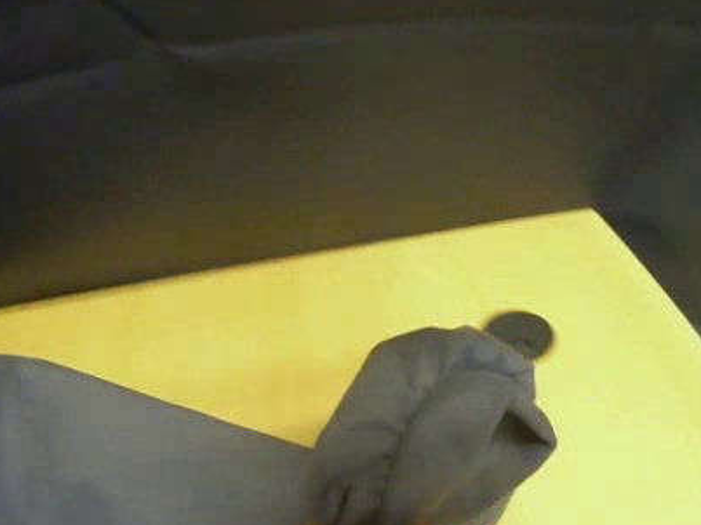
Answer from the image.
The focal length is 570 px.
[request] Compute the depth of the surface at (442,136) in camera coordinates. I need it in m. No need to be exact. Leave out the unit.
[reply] 0.39
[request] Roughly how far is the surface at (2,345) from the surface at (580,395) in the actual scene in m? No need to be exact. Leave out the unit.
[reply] 0.48
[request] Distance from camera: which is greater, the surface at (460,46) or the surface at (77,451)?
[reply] surface at (460,46)
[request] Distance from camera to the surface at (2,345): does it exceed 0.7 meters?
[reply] No.
